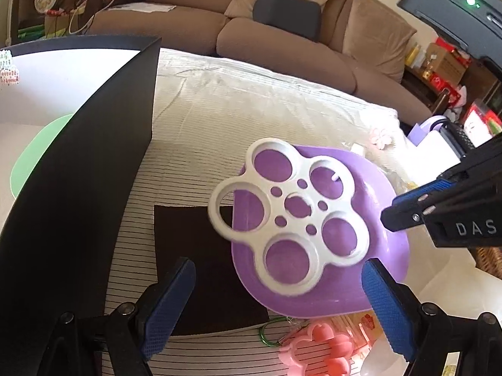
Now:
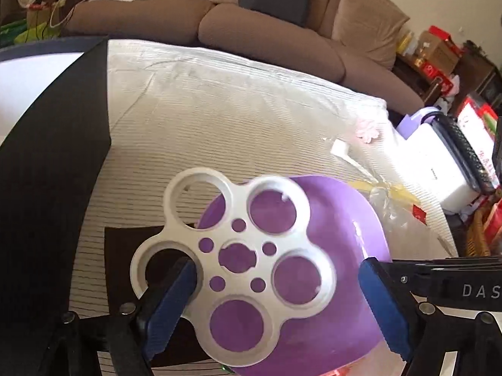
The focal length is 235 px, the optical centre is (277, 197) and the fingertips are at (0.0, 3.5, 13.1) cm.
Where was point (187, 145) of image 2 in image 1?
[222, 143]
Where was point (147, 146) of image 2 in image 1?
[184, 142]
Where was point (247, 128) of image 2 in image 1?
[274, 132]
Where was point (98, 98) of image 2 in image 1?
[147, 94]
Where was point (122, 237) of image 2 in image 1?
[171, 214]
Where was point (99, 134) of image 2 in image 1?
[144, 127]
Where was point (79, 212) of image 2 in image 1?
[123, 195]
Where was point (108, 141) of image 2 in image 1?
[149, 135]
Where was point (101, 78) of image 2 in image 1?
[152, 75]
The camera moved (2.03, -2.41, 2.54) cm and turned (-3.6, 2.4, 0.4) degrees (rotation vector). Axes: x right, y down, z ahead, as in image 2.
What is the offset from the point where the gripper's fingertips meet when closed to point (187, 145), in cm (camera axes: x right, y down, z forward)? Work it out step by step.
Same point in image 1: (222, 143)
Lens distortion: too large to triangulate
Depth ≈ 23.7 cm
Right of the camera ≈ -9.8 cm
Down from the camera ≈ -5.6 cm
From the fingertips = (right, down, depth) − fingertips = (-9.8, -5.6, 23.7) − (0.0, 3.5, 13.1) = (-9.8, -9.1, 10.6) cm
If I closed now, would that point be between the fingertips? no
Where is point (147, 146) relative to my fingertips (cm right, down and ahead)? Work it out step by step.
Same point in image 1: (184, 142)
Lens distortion: too large to triangulate
Depth ≈ 21.5 cm
Right of the camera ≈ -13.7 cm
Down from the camera ≈ -5.3 cm
From the fingertips = (right, down, depth) − fingertips = (-13.7, -5.3, 21.5) − (0.0, 3.5, 13.1) = (-13.7, -8.8, 8.4) cm
If I closed now, would that point be between the fingertips? no
